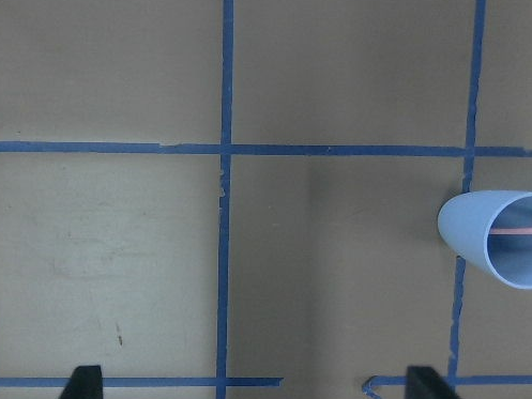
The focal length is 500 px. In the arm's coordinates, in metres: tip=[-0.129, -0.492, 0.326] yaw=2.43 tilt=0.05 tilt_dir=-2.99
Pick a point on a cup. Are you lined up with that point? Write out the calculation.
Cup: pixel (516, 256)
Spot straight below the gripper: (215, 233)
Gap right in the picture ≈ 0.269 m
Gap up in the picture ≈ -0.019 m
Picture right, in the arm's axes = (cos(yaw), sin(yaw)) = (cos(2.43), sin(2.43)) = (-0.757, 0.653)
Picture up, in the arm's axes = (-sin(yaw), cos(yaw)) = (-0.653, -0.757)
Move = gap right · picture right + gap up · picture up = 0.269 · (-0.757, 0.653) + (-0.019) · (-0.653, -0.757) = (-0.191, 0.190) m
Goal = tip + move = (-0.129, -0.492) + (-0.191, 0.190) = (-0.320, -0.302) m
Length of the move = √((-0.191)² + 0.190²) = 0.269 m
Lined up (within 0.02 m)? 0.269 ≥ 0.02, so no
